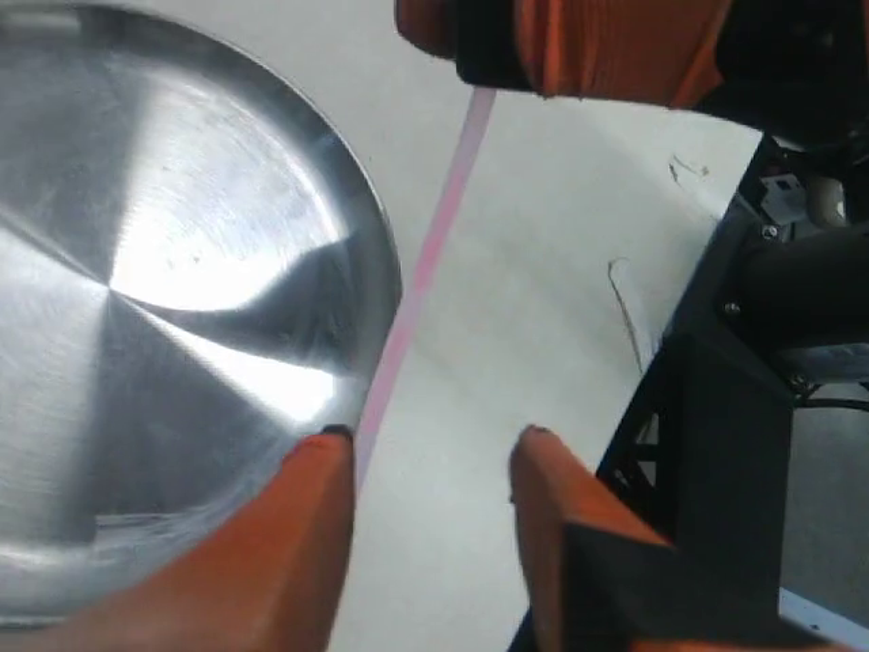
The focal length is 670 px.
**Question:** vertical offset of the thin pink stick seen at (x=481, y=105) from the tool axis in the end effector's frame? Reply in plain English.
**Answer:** The up/down offset of the thin pink stick seen at (x=481, y=105) from the tool axis, in the gripper's frame, is 3.8cm up.

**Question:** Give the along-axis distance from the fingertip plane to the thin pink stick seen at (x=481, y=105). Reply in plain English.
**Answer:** Only counting the approach direction, the thin pink stick seen at (x=481, y=105) is forward of the fingertip plane by 31.2cm.

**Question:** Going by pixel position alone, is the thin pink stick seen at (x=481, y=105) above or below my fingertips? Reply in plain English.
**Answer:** In the picture, the thin pink stick seen at (x=481, y=105) is above the fingertips.

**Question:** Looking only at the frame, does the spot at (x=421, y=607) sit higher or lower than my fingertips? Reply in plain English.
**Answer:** In the frame, the spot at (x=421, y=607) appears lower than the fingertips.

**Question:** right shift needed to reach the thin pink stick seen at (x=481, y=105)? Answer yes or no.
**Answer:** yes

